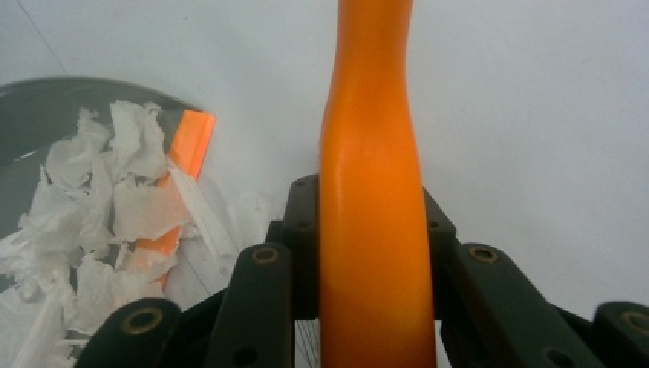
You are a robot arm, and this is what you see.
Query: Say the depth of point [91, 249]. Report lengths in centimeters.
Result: Somewhere near 15.3cm.
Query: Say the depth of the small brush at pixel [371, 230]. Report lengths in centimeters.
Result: Somewhere near 7.3cm.
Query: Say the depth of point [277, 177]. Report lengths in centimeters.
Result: Somewhere near 16.5cm.
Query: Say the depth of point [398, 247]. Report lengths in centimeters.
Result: Somewhere near 7.2cm.
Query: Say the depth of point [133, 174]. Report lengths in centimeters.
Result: Somewhere near 16.5cm.
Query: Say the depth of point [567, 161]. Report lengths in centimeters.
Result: Somewhere near 14.7cm.
